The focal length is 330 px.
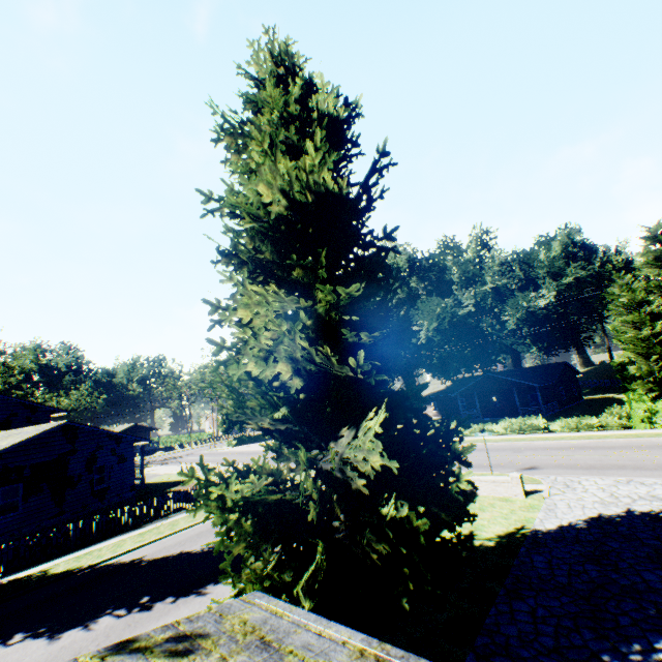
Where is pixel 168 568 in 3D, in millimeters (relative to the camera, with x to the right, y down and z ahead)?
(-6429, 9368, 13062)

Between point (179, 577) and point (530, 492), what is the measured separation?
14.9m

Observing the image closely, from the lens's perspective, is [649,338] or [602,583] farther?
[649,338]

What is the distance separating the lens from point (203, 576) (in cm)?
1194

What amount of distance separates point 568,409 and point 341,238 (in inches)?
1766

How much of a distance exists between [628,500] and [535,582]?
24.2ft

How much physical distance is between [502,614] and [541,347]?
2095 inches

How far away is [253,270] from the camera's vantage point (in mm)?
8914

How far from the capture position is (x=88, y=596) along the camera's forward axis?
38.6ft

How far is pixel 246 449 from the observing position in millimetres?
49781

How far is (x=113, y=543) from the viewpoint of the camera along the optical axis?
655 inches

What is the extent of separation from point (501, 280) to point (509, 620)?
32464 millimetres

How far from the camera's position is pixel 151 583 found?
1198 cm

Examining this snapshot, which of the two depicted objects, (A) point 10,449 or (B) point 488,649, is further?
(A) point 10,449

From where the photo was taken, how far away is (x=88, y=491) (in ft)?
71.9

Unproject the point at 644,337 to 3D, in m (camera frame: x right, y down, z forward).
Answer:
(30.38, 0.65, 32.03)

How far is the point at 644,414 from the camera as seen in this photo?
2358 cm

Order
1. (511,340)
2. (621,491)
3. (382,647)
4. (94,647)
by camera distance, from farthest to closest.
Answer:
1. (511,340)
2. (621,491)
3. (94,647)
4. (382,647)

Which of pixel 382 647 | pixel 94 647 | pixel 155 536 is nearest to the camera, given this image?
pixel 382 647

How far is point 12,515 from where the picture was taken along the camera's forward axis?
1819 centimetres

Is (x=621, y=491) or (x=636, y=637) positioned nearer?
(x=636, y=637)

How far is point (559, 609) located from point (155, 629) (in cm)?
913

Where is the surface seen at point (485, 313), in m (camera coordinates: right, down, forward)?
(17.18, -1.90, 36.78)
